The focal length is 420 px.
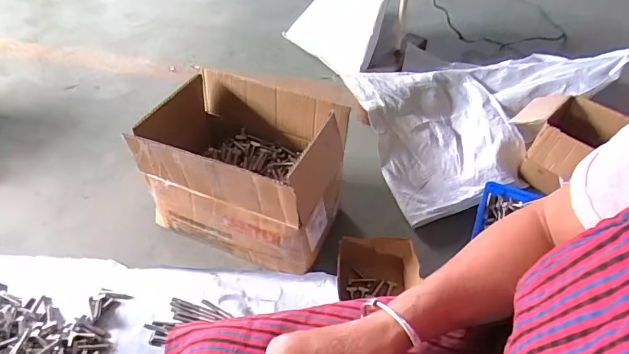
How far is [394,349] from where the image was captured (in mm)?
296

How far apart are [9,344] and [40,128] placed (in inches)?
26.68

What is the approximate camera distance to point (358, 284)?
31.97 inches

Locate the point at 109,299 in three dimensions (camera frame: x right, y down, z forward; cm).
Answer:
(-39.2, 23.4, 79.5)

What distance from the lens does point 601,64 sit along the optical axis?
1.11 metres

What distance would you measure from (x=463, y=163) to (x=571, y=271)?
0.80m

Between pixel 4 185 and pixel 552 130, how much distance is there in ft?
4.16

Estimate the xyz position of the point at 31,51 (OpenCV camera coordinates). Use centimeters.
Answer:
(-101.8, -45.1, 149.7)

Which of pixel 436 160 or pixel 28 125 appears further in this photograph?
pixel 28 125

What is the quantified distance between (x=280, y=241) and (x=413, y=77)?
27.45 inches

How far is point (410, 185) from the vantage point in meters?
1.00

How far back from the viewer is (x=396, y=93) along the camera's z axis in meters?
1.15

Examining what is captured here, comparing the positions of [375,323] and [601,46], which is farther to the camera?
[601,46]

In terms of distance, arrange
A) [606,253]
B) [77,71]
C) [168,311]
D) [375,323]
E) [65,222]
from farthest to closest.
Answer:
[77,71], [65,222], [168,311], [375,323], [606,253]

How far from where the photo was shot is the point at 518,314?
0.929ft

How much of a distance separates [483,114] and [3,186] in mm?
1230

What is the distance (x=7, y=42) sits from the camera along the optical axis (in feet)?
4.75

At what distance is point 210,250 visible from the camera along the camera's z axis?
860 millimetres

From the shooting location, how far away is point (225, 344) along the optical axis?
375mm

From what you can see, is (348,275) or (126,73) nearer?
(348,275)

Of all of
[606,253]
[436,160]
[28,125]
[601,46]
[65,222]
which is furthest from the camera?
[601,46]

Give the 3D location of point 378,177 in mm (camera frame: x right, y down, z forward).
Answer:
(158, 2, 1024)

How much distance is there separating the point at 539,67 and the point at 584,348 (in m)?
1.22
